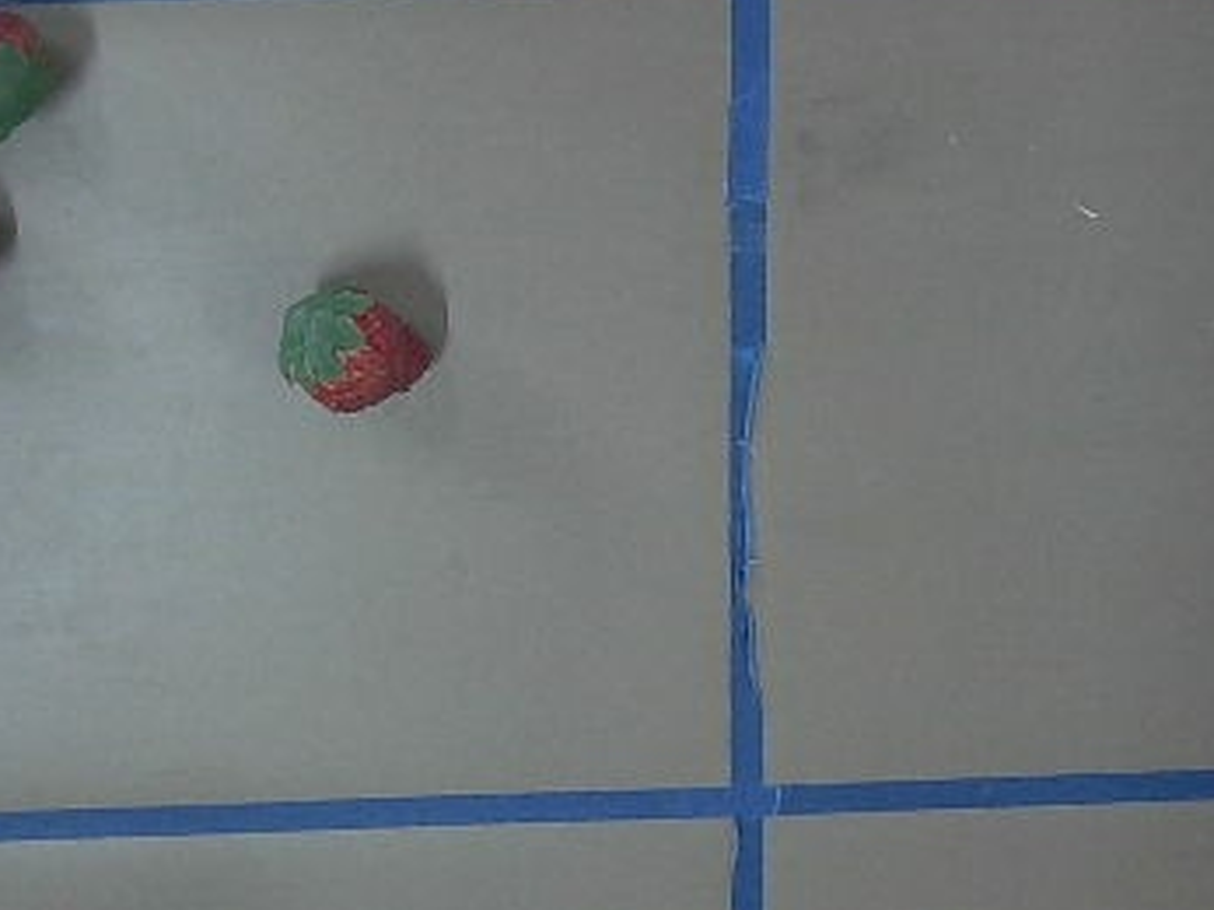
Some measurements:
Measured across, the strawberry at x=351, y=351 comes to 31 millimeters.
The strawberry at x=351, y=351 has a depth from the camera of 397 millimeters.
